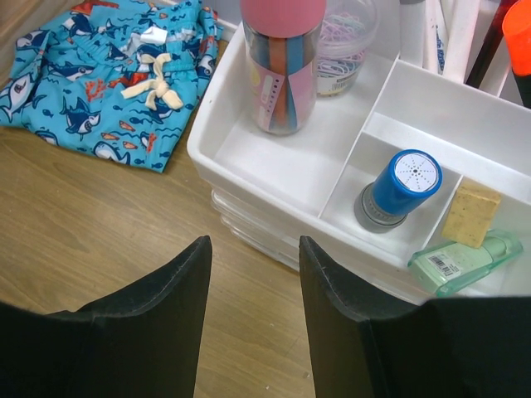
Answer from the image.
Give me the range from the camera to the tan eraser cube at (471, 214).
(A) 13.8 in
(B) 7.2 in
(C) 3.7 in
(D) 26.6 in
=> (B) 7.2 in
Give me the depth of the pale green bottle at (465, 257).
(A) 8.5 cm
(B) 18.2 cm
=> (B) 18.2 cm
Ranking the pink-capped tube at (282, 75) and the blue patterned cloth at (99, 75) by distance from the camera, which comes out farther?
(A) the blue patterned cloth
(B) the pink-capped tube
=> (A) the blue patterned cloth
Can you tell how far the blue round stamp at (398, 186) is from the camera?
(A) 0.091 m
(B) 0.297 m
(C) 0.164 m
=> (C) 0.164 m
